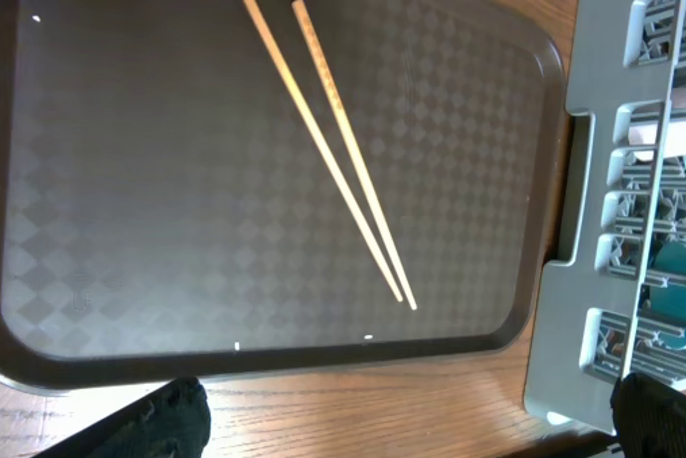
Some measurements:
<question>Which way to the chopstick @ (345, 130) from the tool tip, left or right?</question>
<answer>Left.</answer>
<question>Give me the depth of the chopstick @ (345, 130).</question>
<answer>About 317 millimetres.</answer>
<question>Looking through the gripper camera, what's the vertical distance between the gripper's aim line and the chopstick @ (345, 130)?</question>
<answer>7 millimetres up.</answer>
